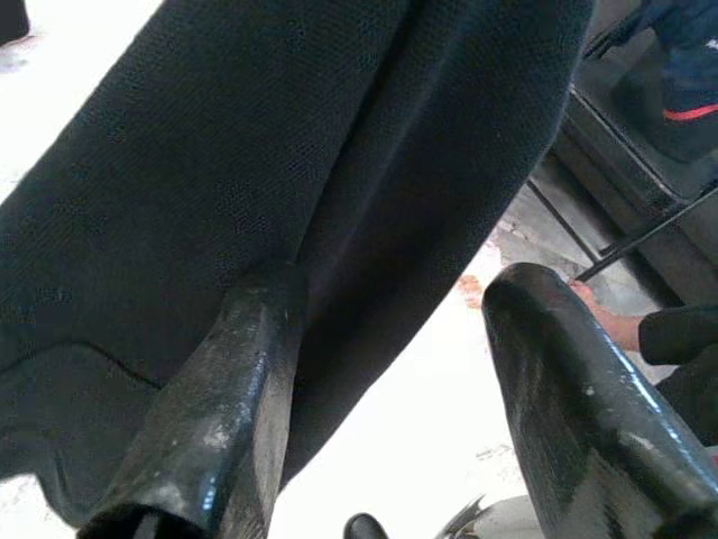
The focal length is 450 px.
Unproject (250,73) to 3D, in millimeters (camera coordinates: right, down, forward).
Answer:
(-19, -35, 77)

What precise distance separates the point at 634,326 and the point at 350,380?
3.298 ft

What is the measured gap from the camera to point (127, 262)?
0.093 meters

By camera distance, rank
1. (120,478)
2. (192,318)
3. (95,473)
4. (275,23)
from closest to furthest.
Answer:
(120,478) → (275,23) → (192,318) → (95,473)

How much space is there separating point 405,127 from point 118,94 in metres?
0.052

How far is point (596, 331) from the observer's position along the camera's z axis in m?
0.069

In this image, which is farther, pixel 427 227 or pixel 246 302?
pixel 427 227

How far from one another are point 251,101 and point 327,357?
65mm

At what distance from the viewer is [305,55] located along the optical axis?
0.075m

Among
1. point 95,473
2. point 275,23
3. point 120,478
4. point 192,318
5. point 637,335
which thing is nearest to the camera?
point 120,478

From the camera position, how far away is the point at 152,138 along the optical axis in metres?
0.080

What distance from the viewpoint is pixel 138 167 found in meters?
0.083

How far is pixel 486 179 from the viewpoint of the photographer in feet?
0.306

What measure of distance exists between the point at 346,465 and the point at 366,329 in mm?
635

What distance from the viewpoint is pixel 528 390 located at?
2.93 inches

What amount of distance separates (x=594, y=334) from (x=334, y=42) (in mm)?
63

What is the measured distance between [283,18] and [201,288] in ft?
0.177

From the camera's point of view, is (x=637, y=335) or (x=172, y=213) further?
(x=637, y=335)

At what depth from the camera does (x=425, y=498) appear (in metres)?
0.698

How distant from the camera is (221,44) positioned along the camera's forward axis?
0.244 ft

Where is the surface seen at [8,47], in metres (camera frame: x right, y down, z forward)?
(-0.637, -0.411, 0.800)

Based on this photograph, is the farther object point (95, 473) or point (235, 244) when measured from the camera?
point (95, 473)

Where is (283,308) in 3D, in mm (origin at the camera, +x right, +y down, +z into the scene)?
(-13, 6, 80)
